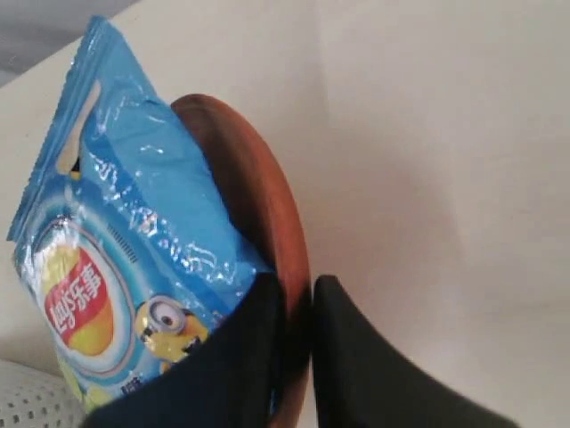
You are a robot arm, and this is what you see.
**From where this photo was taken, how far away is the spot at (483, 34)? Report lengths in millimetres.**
Approx. 163 millimetres.

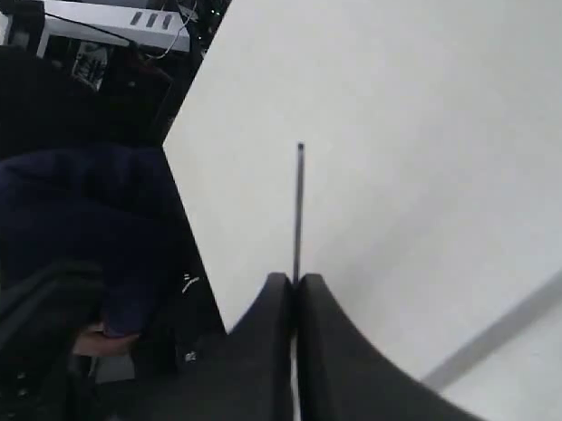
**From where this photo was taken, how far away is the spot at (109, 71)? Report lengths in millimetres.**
Approx. 1986 millimetres.

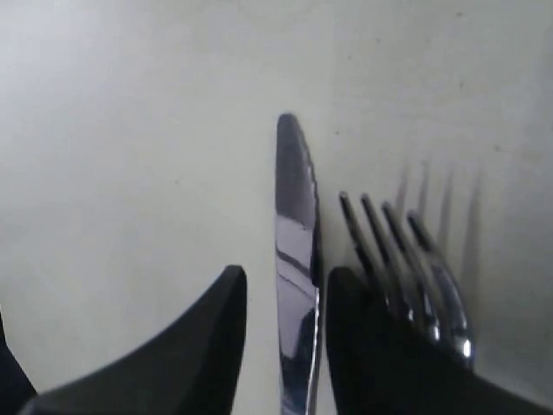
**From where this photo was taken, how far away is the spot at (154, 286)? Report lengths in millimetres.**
Approx. 208 millimetres.

